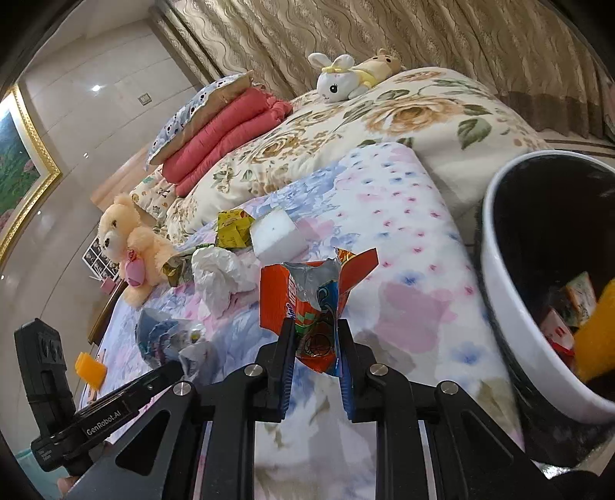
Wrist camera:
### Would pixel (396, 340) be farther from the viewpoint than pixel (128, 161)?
no

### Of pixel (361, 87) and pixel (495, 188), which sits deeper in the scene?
pixel (361, 87)

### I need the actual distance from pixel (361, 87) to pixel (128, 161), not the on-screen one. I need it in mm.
1318

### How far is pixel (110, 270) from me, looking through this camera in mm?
862

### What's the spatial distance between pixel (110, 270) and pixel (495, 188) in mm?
1355

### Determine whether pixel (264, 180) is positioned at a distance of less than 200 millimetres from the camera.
no

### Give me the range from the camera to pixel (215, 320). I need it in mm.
243

